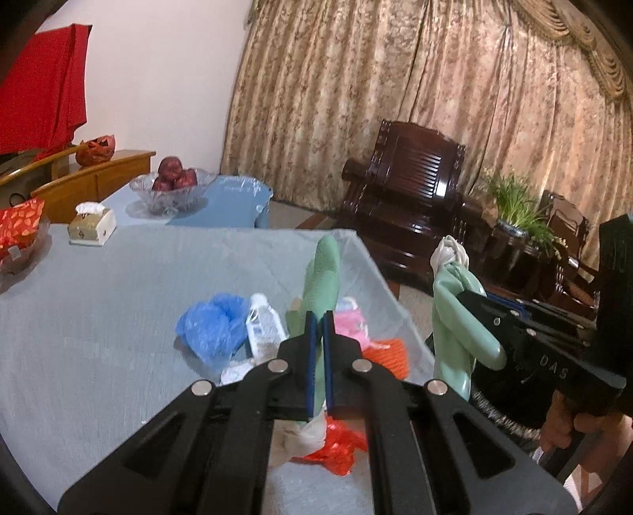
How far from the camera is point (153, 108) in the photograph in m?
1.238

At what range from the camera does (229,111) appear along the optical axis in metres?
2.094

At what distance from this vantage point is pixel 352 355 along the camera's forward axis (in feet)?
0.290

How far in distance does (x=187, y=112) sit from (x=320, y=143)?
1248mm

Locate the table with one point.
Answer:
(99, 317)

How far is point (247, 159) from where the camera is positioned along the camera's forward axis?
226.6 centimetres

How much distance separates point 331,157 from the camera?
207.0 cm

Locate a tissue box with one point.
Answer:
(91, 224)

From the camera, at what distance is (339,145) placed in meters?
2.003

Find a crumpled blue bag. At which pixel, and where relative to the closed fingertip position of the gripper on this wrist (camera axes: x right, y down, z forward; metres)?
[214,329], offset (-0.114, 0.041, 0.112)

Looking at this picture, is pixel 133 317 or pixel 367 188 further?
pixel 367 188

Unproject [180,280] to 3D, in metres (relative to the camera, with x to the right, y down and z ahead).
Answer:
(-0.230, 0.034, 0.362)

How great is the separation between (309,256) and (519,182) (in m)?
1.788

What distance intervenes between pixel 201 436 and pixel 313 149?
2295 millimetres

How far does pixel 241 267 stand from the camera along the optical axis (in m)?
0.427

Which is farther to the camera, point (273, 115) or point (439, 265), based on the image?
point (273, 115)

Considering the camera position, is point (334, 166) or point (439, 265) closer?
point (439, 265)

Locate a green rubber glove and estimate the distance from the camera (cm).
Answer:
[323, 273], 15.2 cm

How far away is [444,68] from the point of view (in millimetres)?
1345

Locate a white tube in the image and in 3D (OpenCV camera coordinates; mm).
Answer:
(263, 329), at (-69, 88, 296)

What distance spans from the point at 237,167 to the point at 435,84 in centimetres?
206.9

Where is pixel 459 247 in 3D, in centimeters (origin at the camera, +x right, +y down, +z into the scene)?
(12.6, -1.1, 19.1)
